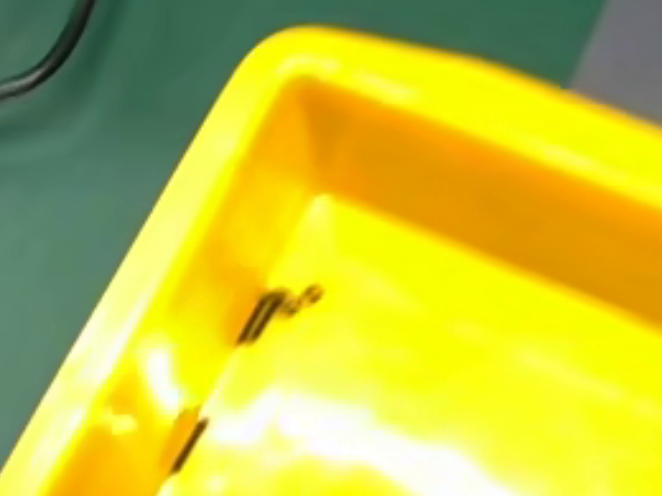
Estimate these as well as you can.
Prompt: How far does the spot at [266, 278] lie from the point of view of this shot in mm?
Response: 194

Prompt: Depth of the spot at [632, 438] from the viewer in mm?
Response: 182

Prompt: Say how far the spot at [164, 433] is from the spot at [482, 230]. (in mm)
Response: 75

